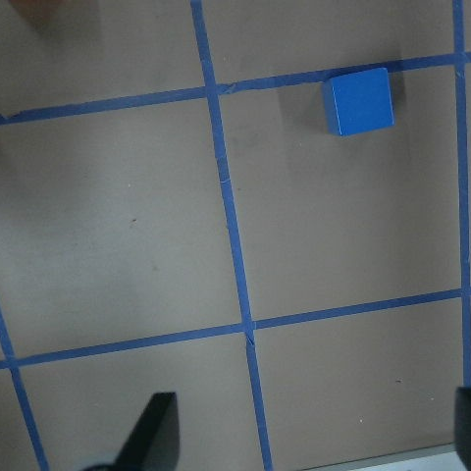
Please report the distance between the lens and the blue block located at (357, 98).
a. 1.669 meters b. 0.809 meters c. 0.392 meters
c
Wrist camera view: which way, up or down, to aim the gripper at the blue block located at (357, 98)?
a. up b. down
a
Is the blue block located at (357, 98) located on the left relative to the gripper in this image?
a. No b. Yes
a
